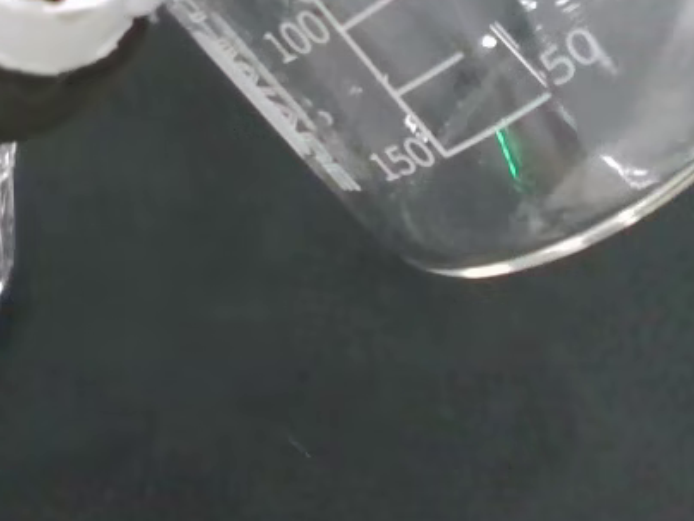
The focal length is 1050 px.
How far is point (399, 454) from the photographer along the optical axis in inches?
10.98

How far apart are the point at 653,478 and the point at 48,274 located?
6.82 inches

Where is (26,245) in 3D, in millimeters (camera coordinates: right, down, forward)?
(-85, -4, 274)

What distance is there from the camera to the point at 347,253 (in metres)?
0.301

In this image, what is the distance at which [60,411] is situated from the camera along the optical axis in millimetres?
258

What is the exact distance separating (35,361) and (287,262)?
0.074 meters

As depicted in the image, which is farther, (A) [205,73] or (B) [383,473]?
(A) [205,73]

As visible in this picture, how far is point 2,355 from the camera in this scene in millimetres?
260

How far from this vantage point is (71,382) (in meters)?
0.262

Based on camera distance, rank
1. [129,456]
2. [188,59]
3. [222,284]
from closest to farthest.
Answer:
[129,456], [222,284], [188,59]

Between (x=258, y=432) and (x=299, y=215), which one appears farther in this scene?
(x=299, y=215)

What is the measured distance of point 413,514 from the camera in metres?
0.273

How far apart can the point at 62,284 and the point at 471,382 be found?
114 millimetres

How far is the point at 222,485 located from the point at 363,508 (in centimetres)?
3.7

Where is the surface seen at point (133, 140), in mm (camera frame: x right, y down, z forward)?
(-61, -35, 298)

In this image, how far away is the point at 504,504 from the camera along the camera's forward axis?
28.1 cm

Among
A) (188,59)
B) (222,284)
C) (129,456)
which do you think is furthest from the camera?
(188,59)

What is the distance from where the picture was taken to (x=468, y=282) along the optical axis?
1.013 feet

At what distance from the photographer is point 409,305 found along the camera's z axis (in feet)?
0.984

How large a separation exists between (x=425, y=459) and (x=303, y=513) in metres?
0.037

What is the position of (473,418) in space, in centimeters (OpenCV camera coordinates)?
(3.4, 4.3, 29.0)

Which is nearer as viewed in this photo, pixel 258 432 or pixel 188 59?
pixel 258 432

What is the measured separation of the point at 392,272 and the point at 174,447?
82mm
